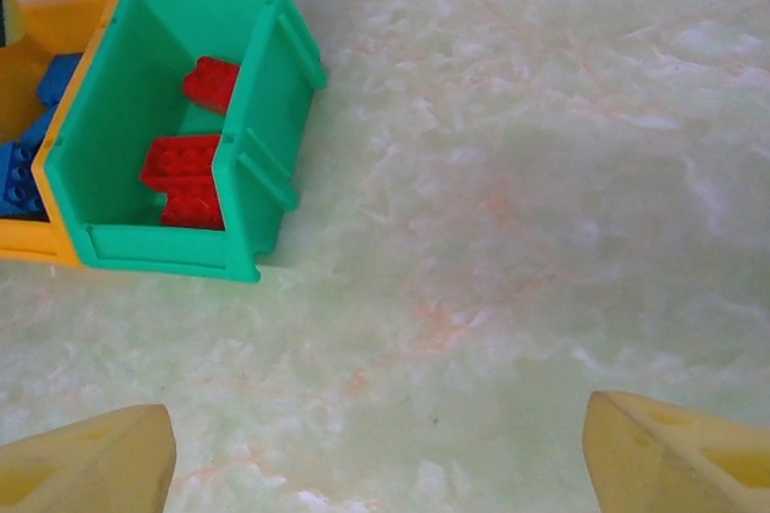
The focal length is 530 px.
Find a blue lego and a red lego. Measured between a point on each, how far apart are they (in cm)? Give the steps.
Blue lego: pixel (63, 65), depth ≈ 40.5 cm
Red lego: pixel (208, 86), depth ≈ 35.9 cm
Gap across the image ≈ 13.0 cm
Depth gap = 40.5 - 35.9 = 4.6 cm
Total distance = √(gap across the image² + depth gap²) = √(13.0² + 4.6²) = 13.8 cm
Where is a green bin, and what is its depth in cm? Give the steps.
Pixel: (235, 15)
Edge pixels: (82, 85), (300, 139)
Size in pixels = √((300 - 82)² + (139 - 85)²) = 225 px
Real size ≈ 13.2 cm
Distance = focal length × real size / size in pixels = 530 × 13.2 / 225 = 31.1 cm
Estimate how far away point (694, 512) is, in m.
0.063
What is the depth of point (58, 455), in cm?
7.2
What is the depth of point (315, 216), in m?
0.317
